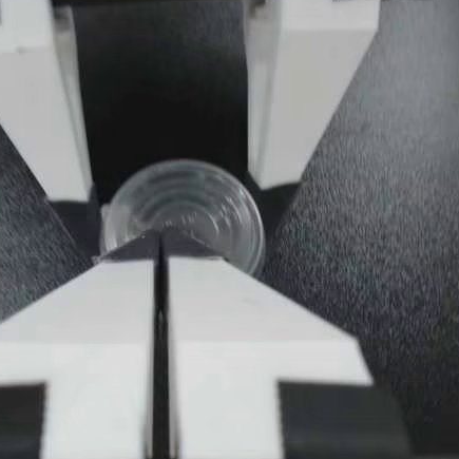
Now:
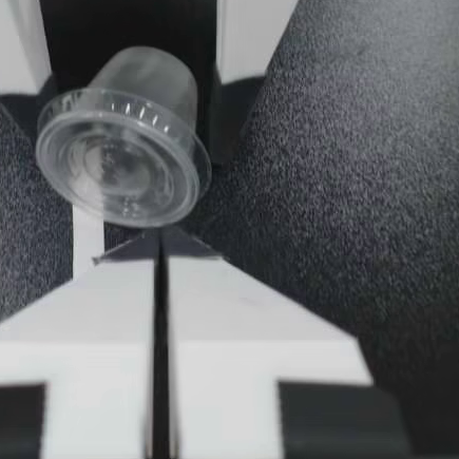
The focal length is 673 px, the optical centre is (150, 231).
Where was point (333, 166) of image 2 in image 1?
[338, 229]
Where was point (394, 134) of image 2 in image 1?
[393, 201]
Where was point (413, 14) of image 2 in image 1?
[408, 96]
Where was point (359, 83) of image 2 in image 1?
[361, 156]
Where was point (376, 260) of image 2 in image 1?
[377, 313]
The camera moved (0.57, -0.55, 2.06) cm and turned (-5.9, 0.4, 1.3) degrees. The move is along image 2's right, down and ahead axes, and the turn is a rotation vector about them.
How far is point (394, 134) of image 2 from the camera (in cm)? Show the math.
Match in image 1: (393, 201)
Lens distortion: small
Without the rotation = (393, 201) rotated by (5.9, -0.4, -1.3) degrees = (389, 126)
Shift in y = 126 - 134 = -8 px, too small to triangulate
Estimated depth ≈ 20.7 cm
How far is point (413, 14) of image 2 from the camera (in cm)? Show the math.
Match in image 1: (408, 96)
Lens distortion: small
Without the rotation = (408, 96) rotated by (5.9, -0.4, -1.3) degrees = (406, 17)
Shift in x = 406 - 413 = -7 px, too small to triangulate
Estimated depth ≈ 21.6 cm
